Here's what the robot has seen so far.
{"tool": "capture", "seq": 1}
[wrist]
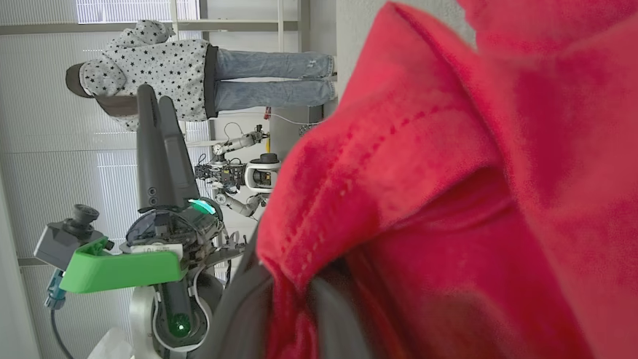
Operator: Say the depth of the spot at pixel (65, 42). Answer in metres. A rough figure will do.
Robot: 2.4m
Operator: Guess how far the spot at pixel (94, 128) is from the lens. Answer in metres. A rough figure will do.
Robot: 2.6m
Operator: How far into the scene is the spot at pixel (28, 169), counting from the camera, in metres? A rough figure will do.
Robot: 2.5m
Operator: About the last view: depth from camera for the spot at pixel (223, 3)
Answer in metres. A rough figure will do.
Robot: 2.9m
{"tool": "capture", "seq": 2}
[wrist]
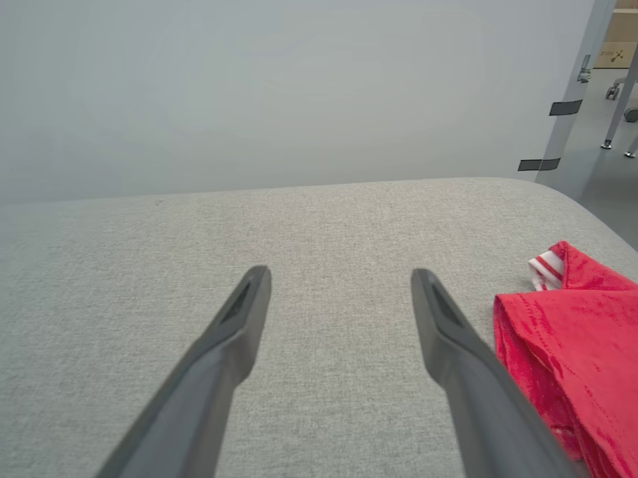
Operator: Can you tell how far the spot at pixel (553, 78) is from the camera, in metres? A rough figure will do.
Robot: 0.5m
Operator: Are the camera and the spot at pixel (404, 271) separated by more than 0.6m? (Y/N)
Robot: N
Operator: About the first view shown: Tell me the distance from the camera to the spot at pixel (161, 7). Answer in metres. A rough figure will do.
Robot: 2.6m
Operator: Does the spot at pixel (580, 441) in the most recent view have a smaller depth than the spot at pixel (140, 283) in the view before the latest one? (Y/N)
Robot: Y
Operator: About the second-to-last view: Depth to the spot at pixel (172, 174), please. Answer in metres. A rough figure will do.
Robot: 0.2m
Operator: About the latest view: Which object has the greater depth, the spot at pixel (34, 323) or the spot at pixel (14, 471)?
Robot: the spot at pixel (34, 323)
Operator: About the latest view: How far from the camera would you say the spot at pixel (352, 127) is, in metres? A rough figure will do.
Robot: 0.6m
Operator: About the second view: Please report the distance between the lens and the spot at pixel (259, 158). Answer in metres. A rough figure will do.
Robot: 0.6m
